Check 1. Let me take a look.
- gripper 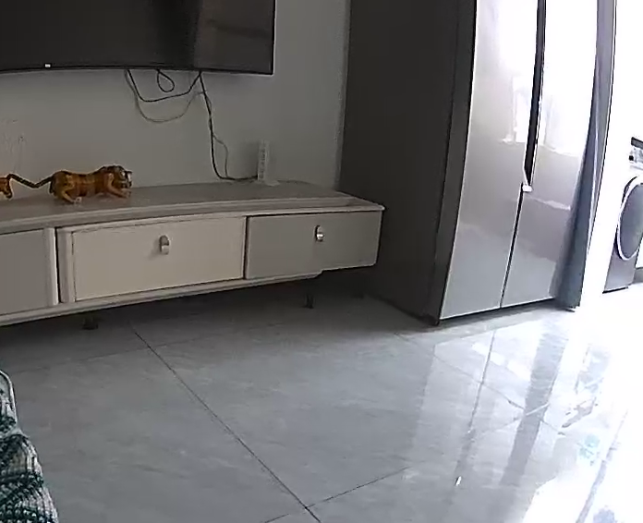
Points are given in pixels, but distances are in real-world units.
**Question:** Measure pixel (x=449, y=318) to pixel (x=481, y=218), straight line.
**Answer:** ~0.41 m

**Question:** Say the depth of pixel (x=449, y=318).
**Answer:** ~2.13 m

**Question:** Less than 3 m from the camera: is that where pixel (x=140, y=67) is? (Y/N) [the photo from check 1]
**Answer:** Y

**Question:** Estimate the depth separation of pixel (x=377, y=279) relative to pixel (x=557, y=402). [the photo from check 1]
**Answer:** ~0.64 m

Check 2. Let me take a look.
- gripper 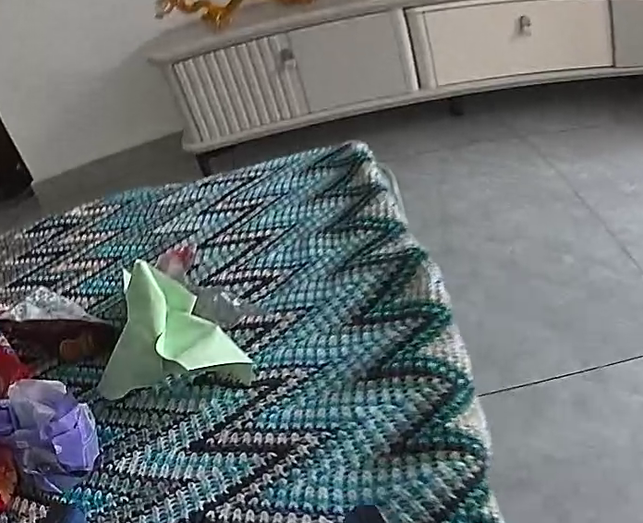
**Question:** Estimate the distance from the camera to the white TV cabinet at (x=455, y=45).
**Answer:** ~1.39 m

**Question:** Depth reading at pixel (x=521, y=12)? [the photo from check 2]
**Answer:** ~1.34 m

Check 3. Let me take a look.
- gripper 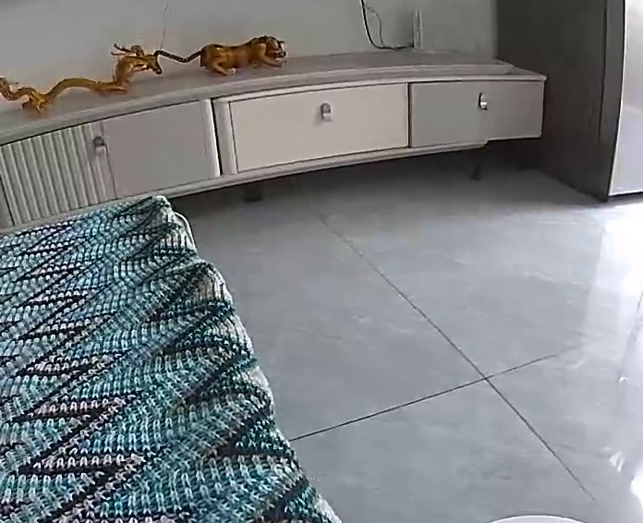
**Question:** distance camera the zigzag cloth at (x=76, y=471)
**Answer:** ~0.23 m

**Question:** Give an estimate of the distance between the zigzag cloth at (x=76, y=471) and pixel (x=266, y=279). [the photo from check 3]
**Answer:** ~1.11 m

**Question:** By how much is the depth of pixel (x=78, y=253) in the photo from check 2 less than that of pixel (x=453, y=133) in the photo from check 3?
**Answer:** 1.40 m

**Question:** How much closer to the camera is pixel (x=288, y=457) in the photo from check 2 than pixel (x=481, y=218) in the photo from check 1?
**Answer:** 1.76 m

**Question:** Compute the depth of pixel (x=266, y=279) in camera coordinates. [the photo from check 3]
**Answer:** ~1.34 m

